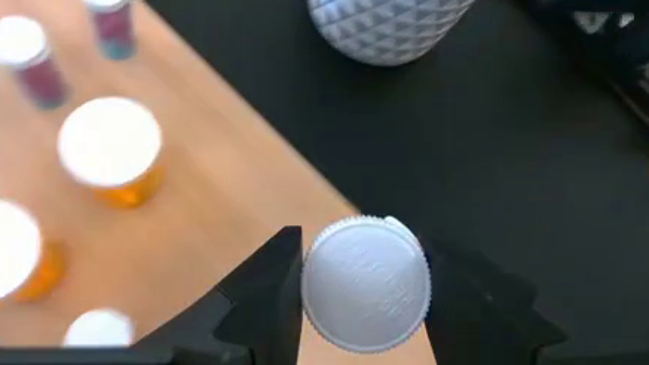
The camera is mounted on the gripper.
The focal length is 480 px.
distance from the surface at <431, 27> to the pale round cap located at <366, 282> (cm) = 30.8
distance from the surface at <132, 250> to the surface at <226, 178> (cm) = 7.0
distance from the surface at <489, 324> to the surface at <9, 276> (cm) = 20.6
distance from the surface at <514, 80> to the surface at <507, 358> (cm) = 43.5
